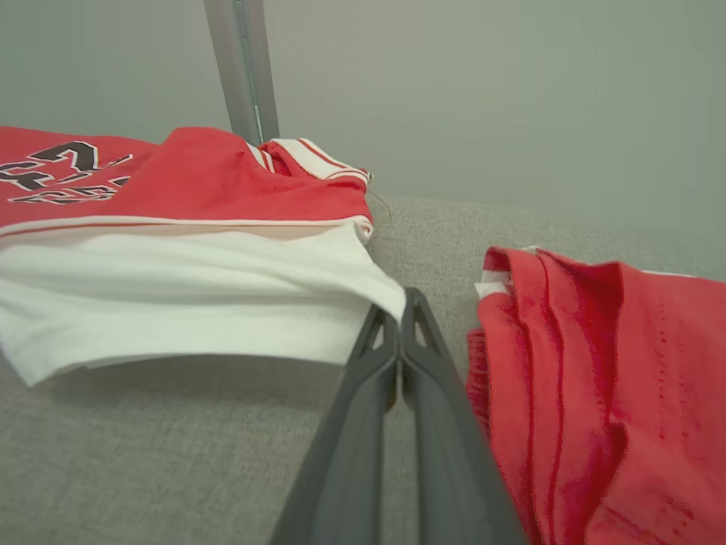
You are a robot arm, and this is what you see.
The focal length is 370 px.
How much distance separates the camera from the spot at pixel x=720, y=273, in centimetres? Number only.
23.8
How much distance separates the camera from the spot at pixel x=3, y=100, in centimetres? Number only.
60.8
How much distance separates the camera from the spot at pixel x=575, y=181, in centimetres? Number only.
55.7
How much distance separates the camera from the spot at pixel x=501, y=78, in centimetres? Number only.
48.8
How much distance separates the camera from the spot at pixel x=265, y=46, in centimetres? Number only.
51.5
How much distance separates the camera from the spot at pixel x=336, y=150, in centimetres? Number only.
59.5
